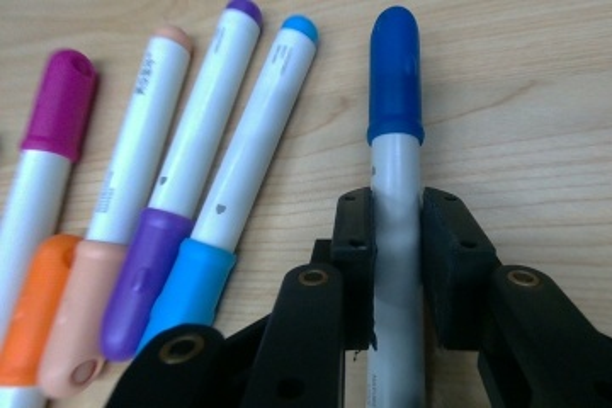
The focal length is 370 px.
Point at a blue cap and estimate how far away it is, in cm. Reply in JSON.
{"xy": [393, 38], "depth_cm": 10.3}
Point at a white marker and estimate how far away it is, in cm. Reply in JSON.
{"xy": [186, 303], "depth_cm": 11.1}
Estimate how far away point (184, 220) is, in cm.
12.3
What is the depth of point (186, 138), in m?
0.13
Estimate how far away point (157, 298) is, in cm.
11.6
